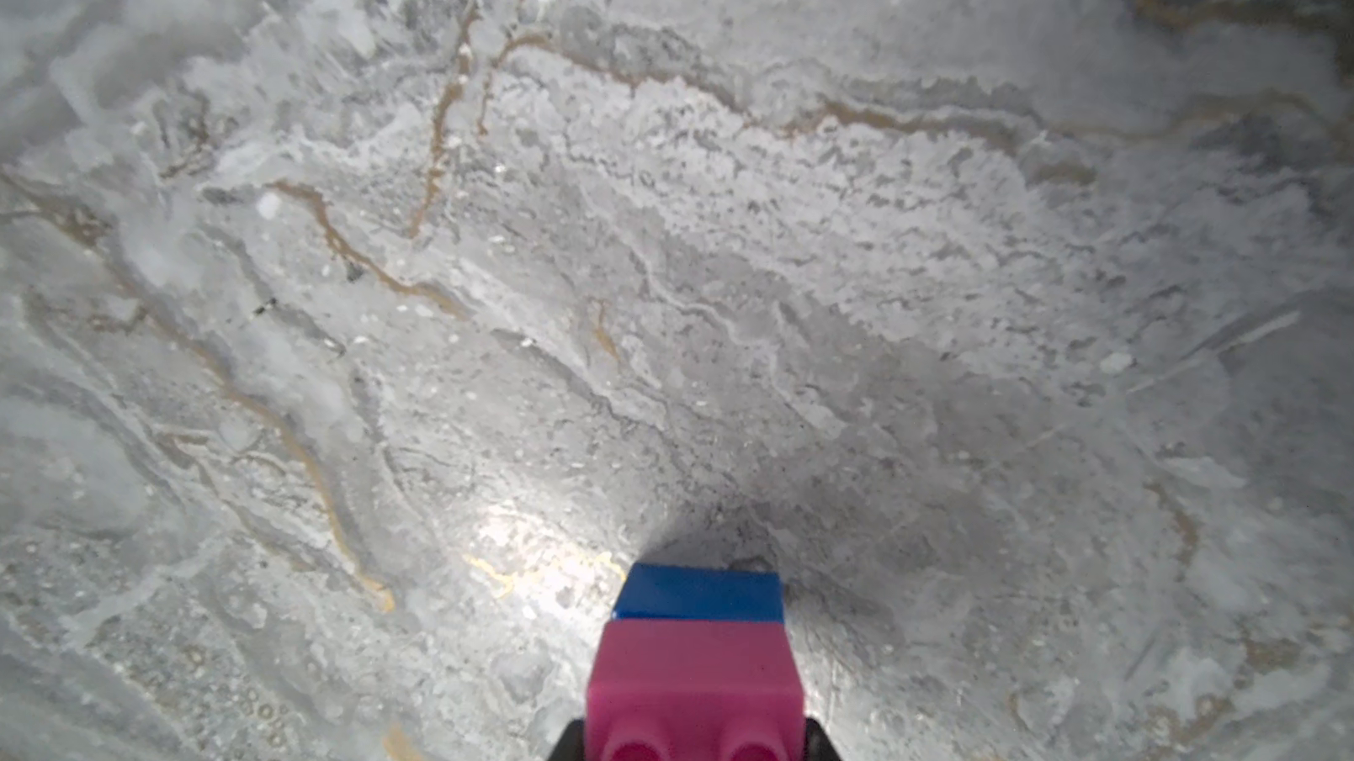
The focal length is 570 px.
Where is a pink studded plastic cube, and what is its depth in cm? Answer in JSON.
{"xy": [693, 725], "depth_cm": 7.8}
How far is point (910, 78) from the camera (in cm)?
9.6
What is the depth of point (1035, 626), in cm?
11.1
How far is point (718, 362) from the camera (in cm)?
10.8
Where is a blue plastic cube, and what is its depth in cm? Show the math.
Location: (698, 592)
Edges: (621, 591), (782, 594)
Apparent size = sqrt((782 - 621)^2 + (594 - 591)^2) = 161 px
True size ≈ 3.0 cm
Distance from the camera = focal length * true size / apparent size = 570 * 3.0 / 161 = 10.6 cm
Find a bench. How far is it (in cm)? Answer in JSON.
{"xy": [264, 376], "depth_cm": 11.6}
